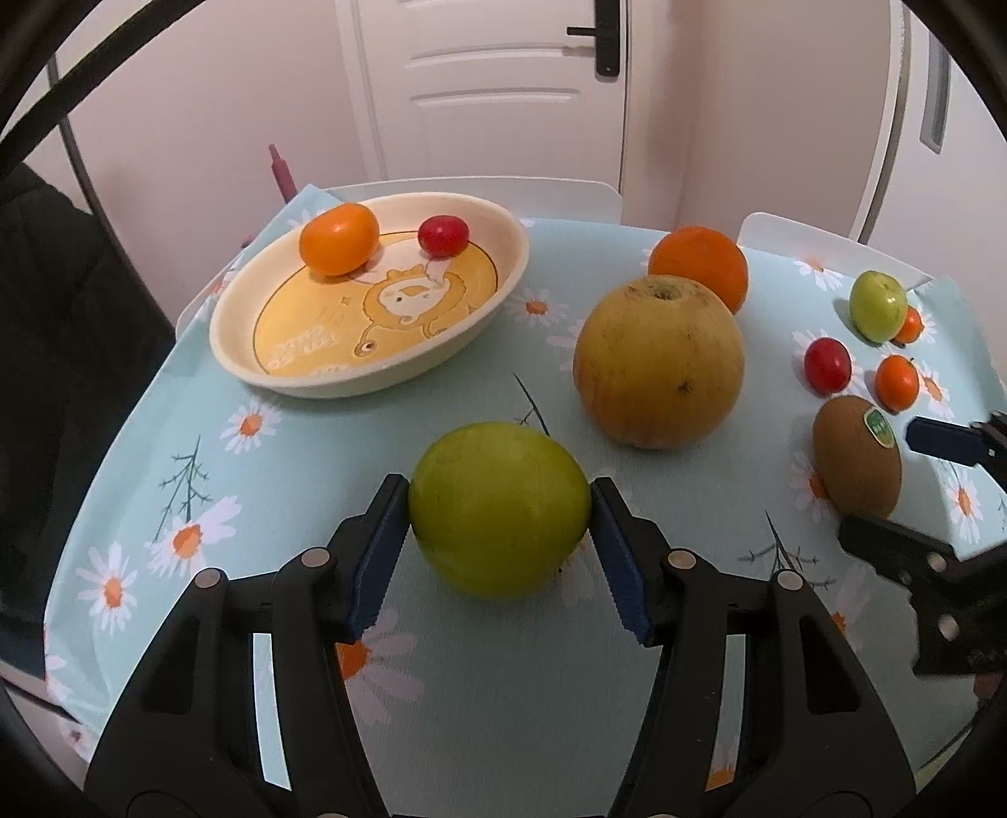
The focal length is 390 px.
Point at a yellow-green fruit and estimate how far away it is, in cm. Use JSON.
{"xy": [500, 511], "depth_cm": 9.1}
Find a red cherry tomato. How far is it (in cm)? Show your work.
Location: (443, 236)
Edge pixels: (417, 241), (470, 232)
Apparent size = sqrt((470 - 417)^2 + (241 - 232)^2) = 54 px
Physical size: about 3.5 cm
Depth = focal length * physical size / apparent size = 390 * 3.5 / 54 = 25.3 cm
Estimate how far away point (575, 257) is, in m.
0.25
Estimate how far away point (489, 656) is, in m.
0.11
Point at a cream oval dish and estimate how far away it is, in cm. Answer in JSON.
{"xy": [247, 353], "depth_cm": 19.1}
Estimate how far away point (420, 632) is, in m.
0.11
